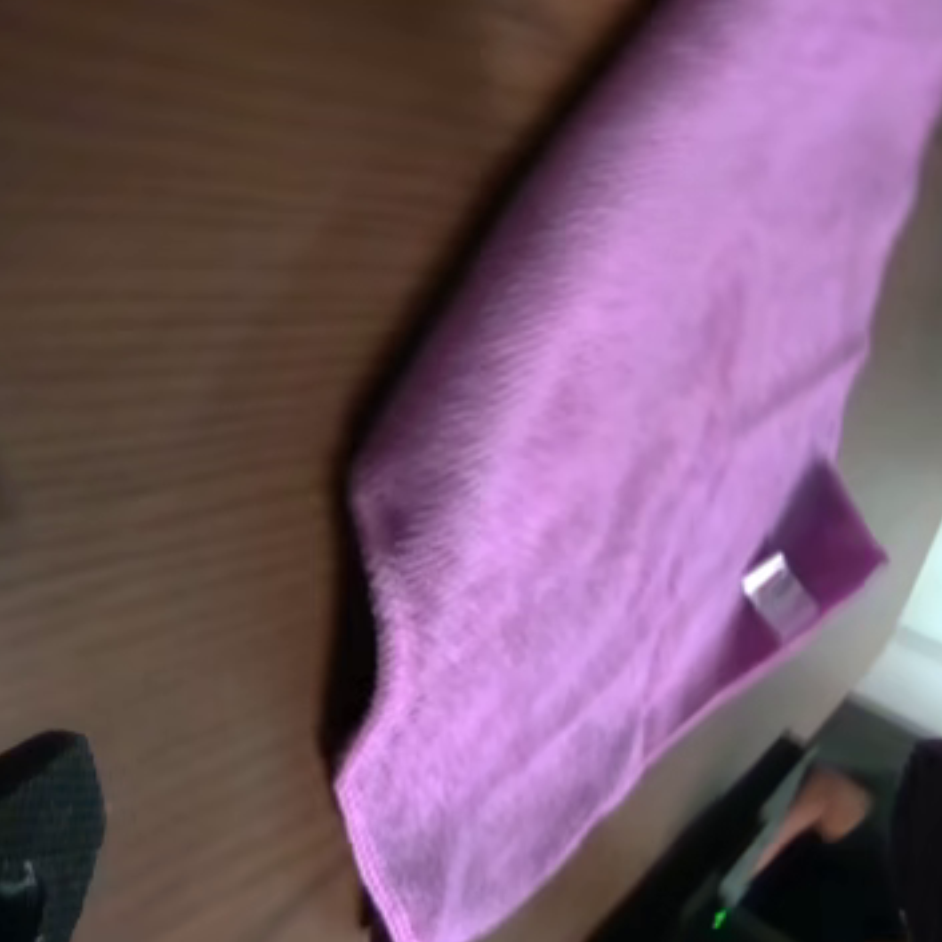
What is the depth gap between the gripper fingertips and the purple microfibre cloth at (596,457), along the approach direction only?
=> 5.2 inches
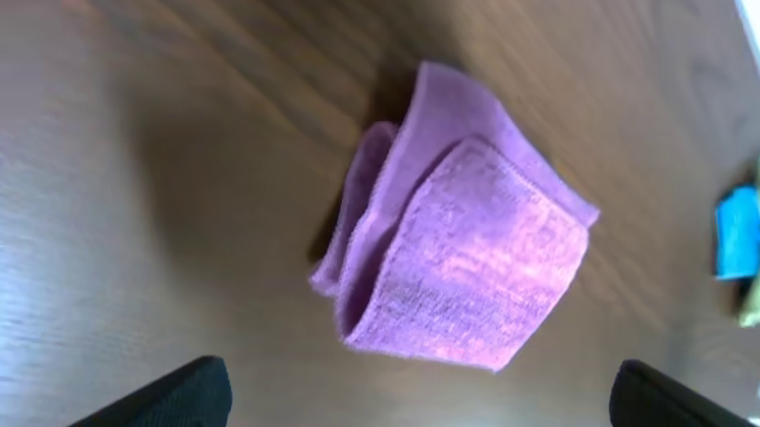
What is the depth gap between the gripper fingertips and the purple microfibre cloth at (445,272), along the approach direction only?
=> 3.6 inches
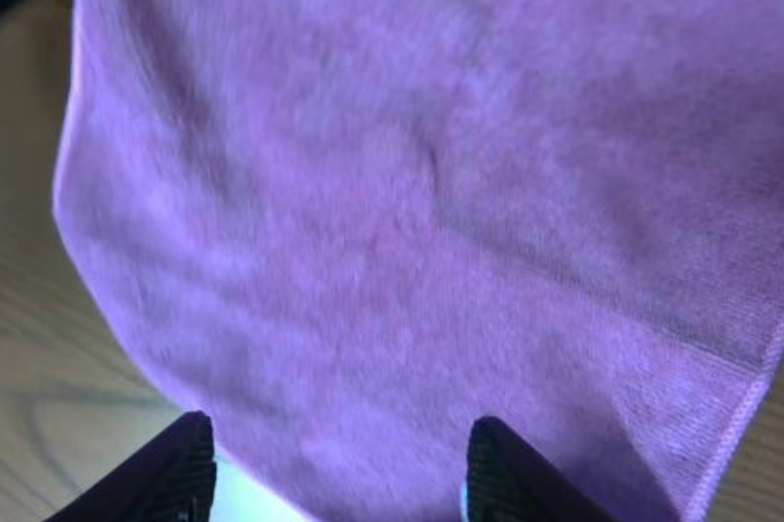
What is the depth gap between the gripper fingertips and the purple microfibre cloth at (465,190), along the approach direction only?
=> 5.8 inches
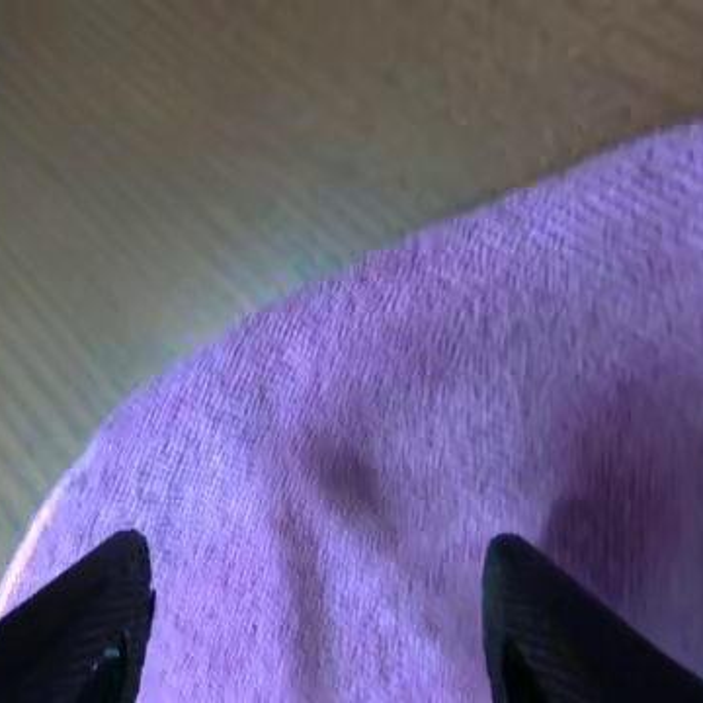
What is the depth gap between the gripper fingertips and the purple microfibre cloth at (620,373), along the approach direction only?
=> 0.5 inches
